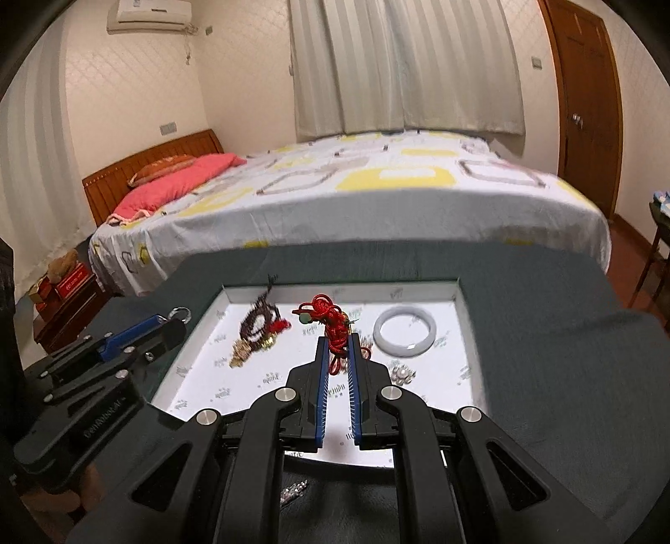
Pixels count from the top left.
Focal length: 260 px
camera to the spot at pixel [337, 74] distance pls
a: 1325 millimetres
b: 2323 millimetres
a
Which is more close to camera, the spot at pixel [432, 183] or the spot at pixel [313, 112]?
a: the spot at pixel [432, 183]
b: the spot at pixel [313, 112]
a
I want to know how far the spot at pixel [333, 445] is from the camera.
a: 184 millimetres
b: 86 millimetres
a
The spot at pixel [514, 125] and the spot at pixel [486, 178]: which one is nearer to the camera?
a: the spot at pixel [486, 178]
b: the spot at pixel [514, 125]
a
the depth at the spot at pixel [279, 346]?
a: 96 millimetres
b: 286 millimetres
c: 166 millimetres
b
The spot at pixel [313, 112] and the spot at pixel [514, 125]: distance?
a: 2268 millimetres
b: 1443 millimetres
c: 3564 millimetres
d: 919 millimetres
b
